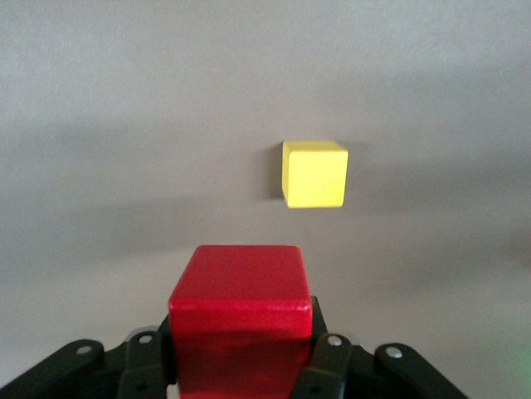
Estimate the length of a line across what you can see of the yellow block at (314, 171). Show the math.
Actual size ≈ 6.3 cm
Edges: (314, 140), (314, 207)
Size in the image = 207 - 140 = 67 px
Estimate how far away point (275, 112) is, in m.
0.303
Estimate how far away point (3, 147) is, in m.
0.304
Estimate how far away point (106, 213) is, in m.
0.332
